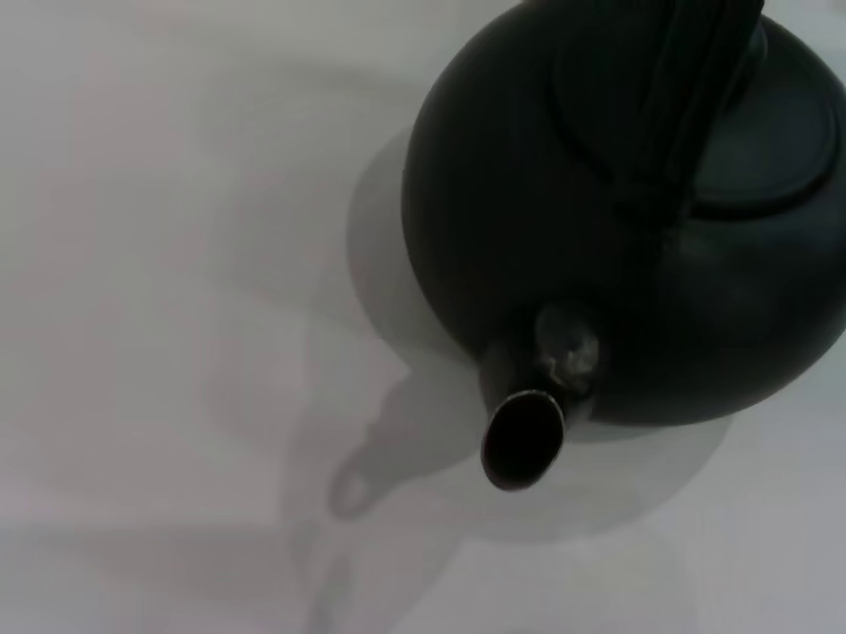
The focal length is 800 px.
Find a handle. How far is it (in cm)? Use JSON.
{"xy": [676, 106], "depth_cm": 15.9}
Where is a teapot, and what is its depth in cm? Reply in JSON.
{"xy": [623, 225], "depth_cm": 18.8}
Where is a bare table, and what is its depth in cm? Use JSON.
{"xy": [172, 289], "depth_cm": 25.8}
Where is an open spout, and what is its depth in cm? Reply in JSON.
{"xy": [522, 436], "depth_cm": 15.6}
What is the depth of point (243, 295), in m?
0.260
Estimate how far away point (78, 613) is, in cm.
21.0
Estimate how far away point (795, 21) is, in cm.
35.0
